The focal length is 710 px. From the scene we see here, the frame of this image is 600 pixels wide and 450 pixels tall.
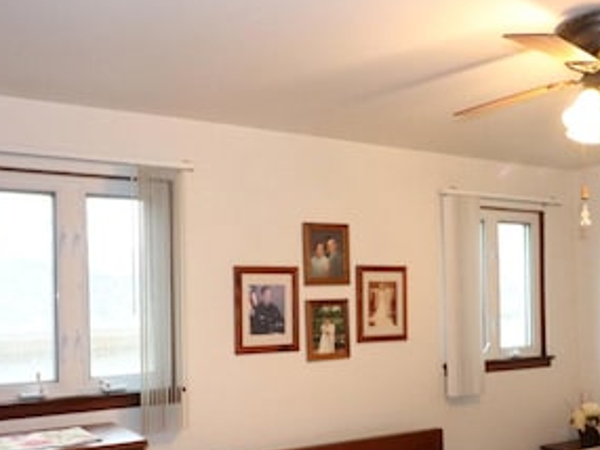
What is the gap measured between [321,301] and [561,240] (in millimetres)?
1901

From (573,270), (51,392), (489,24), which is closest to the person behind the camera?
(489,24)

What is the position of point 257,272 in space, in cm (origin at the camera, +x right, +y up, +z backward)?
(-21, -24, -359)

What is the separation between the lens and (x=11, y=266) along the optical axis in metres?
3.10

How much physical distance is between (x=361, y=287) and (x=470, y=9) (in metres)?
1.97

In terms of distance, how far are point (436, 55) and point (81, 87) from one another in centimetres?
143

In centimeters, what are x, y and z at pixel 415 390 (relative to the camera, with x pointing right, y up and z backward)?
(67, -96, -400)

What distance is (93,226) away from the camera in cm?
328

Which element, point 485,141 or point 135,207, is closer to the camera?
point 135,207

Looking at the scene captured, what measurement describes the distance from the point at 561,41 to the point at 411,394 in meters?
2.47

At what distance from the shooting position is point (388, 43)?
2493 millimetres

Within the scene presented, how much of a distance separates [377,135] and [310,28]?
4.90ft

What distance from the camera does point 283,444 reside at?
3.55m

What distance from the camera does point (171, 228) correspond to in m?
3.30

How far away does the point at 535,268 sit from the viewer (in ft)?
15.0

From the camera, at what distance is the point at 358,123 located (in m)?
3.57

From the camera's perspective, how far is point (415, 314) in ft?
13.3

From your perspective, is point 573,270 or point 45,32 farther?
point 573,270

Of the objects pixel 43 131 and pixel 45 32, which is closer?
pixel 45 32

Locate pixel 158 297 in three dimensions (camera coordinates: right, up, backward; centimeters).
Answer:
(-62, -33, -321)

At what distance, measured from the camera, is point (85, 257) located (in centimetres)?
322

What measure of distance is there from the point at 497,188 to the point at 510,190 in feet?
0.33

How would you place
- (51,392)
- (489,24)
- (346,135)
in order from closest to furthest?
(489,24) → (51,392) → (346,135)
